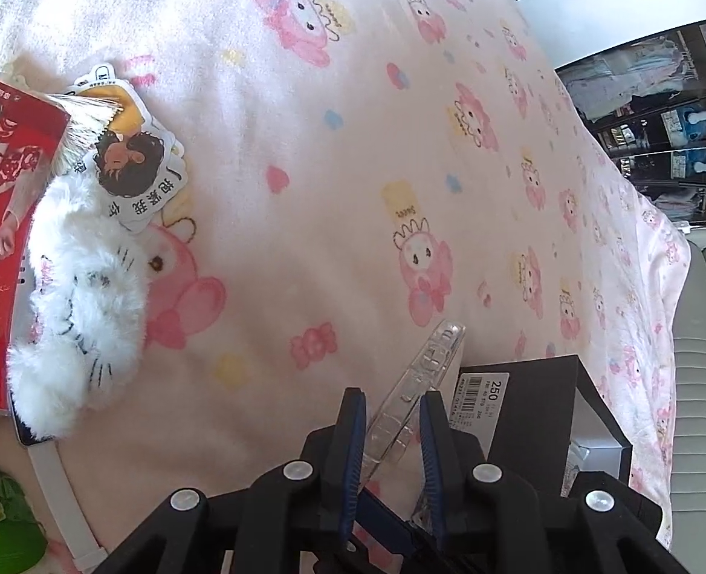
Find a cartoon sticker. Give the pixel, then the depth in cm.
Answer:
(132, 167), 15.0 cm

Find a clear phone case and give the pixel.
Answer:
(422,377)

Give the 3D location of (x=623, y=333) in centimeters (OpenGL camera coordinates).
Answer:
(56.4, -9.1, -62.4)

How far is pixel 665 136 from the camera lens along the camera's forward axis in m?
1.28

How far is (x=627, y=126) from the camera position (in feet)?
4.58

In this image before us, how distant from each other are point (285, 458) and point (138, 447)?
7.9 cm

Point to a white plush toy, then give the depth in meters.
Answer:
(77, 306), 0.104 meters

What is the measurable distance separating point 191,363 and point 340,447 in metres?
0.10

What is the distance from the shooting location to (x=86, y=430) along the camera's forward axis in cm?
12.3

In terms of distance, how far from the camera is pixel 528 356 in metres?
0.38

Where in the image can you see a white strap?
[65, 499]

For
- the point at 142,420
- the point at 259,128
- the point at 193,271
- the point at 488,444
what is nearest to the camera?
the point at 142,420

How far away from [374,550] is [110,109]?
0.30 m

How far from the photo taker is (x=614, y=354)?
587 millimetres

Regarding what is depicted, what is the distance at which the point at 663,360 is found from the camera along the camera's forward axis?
2.379 ft

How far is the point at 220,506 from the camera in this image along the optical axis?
0.07m

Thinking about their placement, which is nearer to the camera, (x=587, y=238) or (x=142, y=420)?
(x=142, y=420)

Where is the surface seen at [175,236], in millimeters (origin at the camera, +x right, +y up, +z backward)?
(-85, 25, -162)

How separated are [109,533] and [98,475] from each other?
1.18 inches

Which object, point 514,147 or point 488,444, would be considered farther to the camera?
point 514,147

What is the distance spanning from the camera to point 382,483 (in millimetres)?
222
